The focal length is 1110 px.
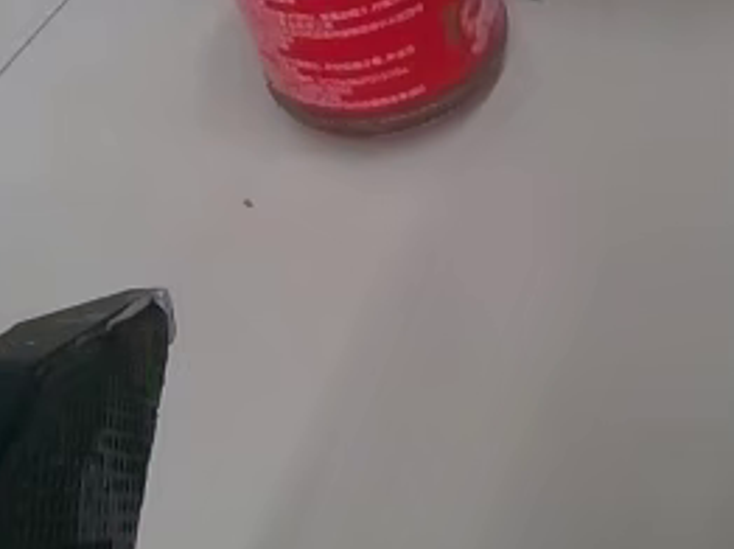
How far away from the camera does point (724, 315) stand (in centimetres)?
20.6

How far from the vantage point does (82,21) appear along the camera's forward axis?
0.300m

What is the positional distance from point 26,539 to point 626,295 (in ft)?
0.523

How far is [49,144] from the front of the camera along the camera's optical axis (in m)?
0.274

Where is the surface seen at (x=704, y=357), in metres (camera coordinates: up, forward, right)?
(-0.016, 0.202, 0.063)

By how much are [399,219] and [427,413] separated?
0.155 ft

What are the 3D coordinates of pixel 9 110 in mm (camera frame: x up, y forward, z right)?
(41, 285, -90)

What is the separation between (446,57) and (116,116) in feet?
0.292

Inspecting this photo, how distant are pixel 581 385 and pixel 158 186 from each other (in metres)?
0.110

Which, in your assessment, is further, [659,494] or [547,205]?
[547,205]

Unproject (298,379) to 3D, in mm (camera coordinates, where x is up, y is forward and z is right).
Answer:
(-21, 219, -13)

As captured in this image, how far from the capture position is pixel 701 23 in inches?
9.88

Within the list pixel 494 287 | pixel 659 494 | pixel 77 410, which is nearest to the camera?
pixel 77 410

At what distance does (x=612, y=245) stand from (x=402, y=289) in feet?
0.143

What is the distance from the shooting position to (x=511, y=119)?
9.73 inches

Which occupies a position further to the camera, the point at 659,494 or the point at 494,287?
the point at 494,287

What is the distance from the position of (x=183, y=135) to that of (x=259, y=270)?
0.156 ft

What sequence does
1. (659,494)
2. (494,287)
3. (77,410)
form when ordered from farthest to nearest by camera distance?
(494,287), (659,494), (77,410)

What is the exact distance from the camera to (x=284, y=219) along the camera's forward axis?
24.4 cm

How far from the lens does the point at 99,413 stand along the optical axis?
86mm

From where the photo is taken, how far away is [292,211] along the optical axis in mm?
245

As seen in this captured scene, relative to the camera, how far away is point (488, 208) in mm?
234
